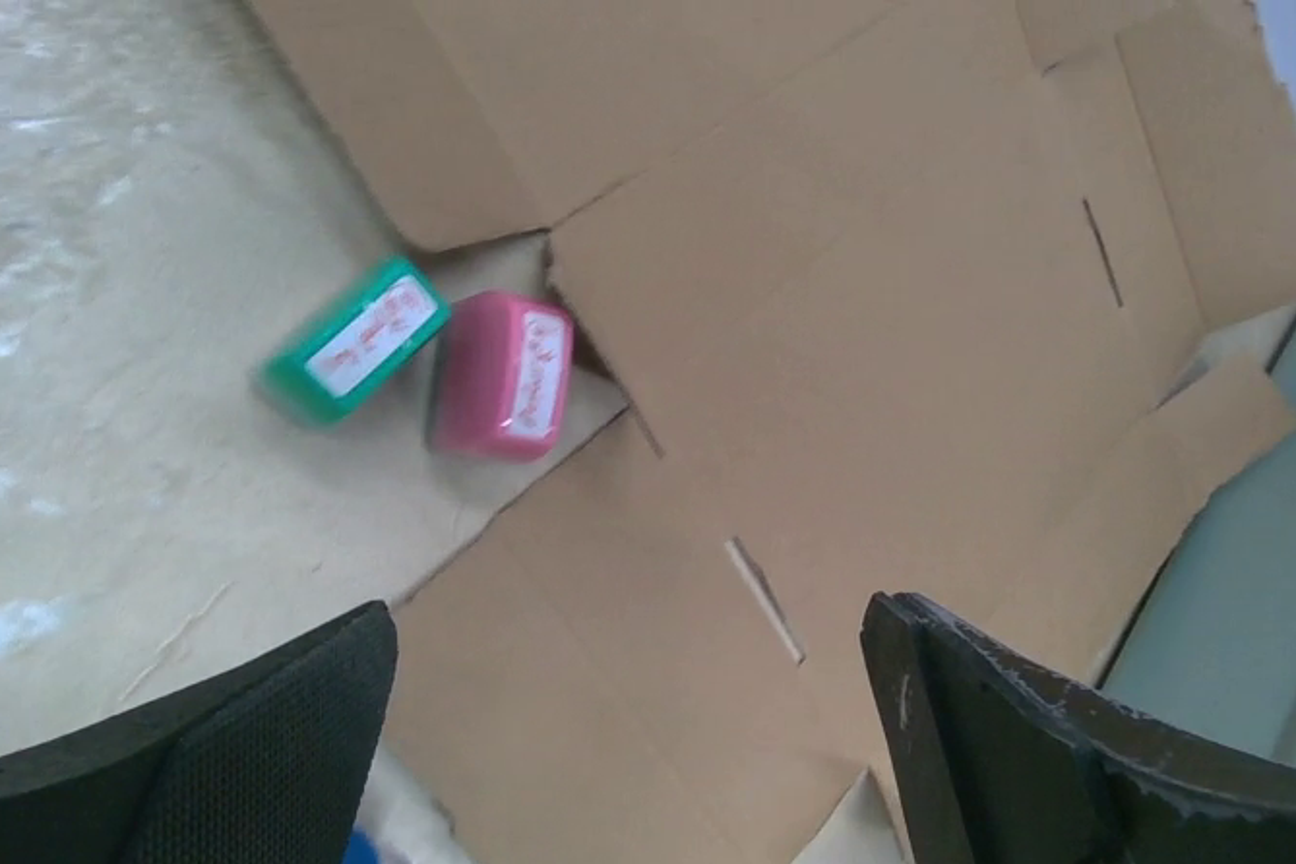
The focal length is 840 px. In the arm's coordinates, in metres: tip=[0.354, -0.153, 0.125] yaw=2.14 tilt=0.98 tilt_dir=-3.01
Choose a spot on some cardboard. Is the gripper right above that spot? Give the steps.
Cardboard: pixel (919, 214)
Where the gripper would land: (453, 555)
Gap right in the picture ≈ 0.187 m
Gap up in the picture ≈ 0.132 m
Picture right, in the arm's axes = (cos(yaw), sin(yaw)) = (cos(2.14), sin(2.14)) = (-0.539, 0.842)
Picture up, in the arm's axes = (-sin(yaw), cos(yaw)) = (-0.842, -0.539)
Move = gap right · picture right + gap up · picture up = 0.187 · (-0.539, 0.842) + 0.132 · (-0.842, -0.539) = (-0.212, 0.086) m
New position = tip + move = (0.354, -0.153) + (-0.212, 0.086) = (0.142, -0.067) m
Distance to move = √((-0.212)² + 0.086²) = 0.229 m
Lined up (within 0.02 m)? 0.229 ≥ 0.02, so no
